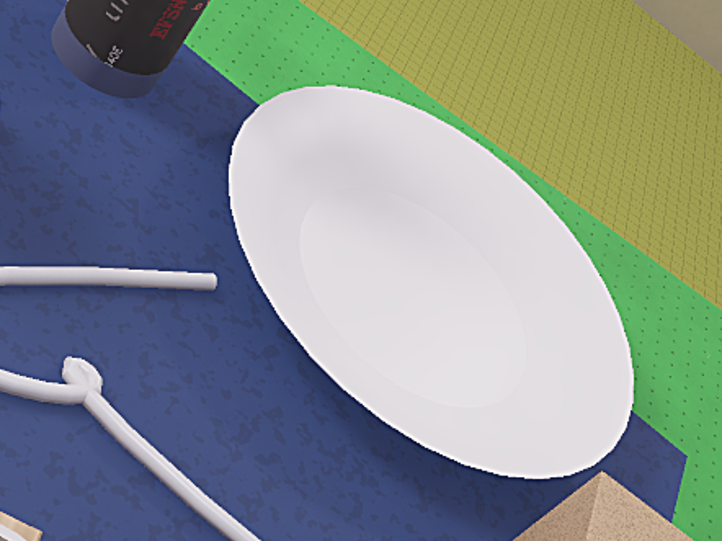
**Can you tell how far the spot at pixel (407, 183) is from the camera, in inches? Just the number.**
25.4

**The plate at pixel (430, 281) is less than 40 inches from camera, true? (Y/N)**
Y

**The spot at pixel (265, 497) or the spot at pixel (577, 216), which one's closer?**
spot at pixel (265, 497)

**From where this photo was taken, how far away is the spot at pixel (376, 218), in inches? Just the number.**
24.3

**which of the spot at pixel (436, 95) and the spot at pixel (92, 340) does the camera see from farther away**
spot at pixel (436, 95)

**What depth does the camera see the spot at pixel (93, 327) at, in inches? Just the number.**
19.0

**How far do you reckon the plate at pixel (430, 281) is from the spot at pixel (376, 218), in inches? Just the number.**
1.5

